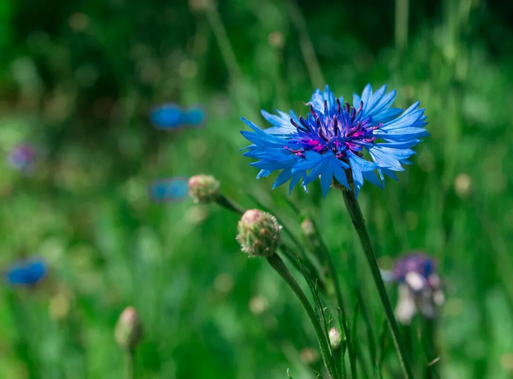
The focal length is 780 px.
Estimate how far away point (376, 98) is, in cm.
21.6
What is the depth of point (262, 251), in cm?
19.0
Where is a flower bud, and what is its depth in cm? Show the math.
Position in the image: (258, 233)
Edge pixels: (252, 209), (265, 256)
Size in the image = √((265 - 252)² + (256 - 209)²) = 49 px
Real size ≈ 1.2 cm
Depth = focal length × real size / size in the image = 780 × 1.2 / 49 = 19.1 cm
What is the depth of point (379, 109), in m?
0.21
